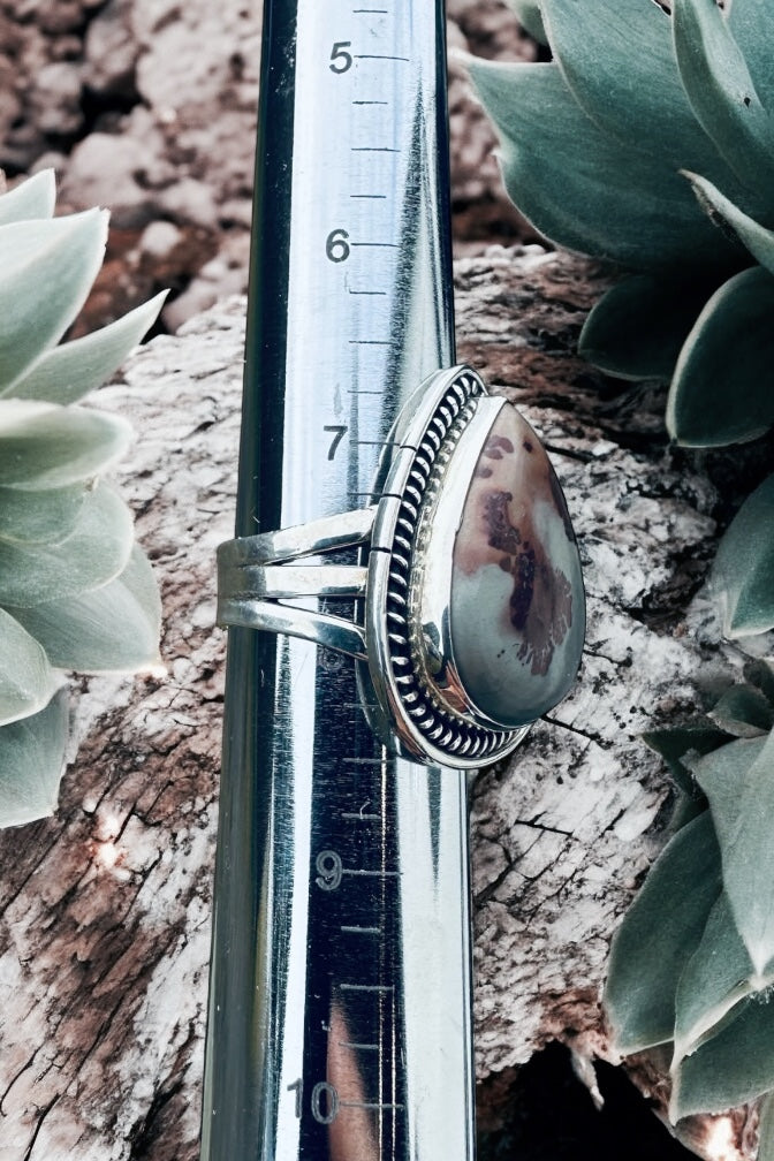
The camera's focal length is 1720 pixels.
Tell me the distance between the silver bezel setting at <422, 566> and the dendritic jasper stone at <516, 581>. (in m) Number only.

0.007

the depth at the pointed succulent leaf at <589, 176> (m)? Number only.

0.143

distance from camera to the dendritic jasper stone (m)? Number only.

0.125

Estimate the camera's range to the spot at <521, 791>. (in m) Number only.

0.150

If I'm looking through this camera, how far away is the silver bezel setting (m)? Number only.

0.124

What is the true 3D distance from the spot at <401, 8> to the pointed succulent leaf at <589, 176> (m)? Number only.

0.021

How far from the camera would you say the spot at <401, 8> is (m)? Number only.

0.137

What is the direct line distance between the silver ring at <438, 579> and the spot at <323, 886> (m)? Number only.

0.025

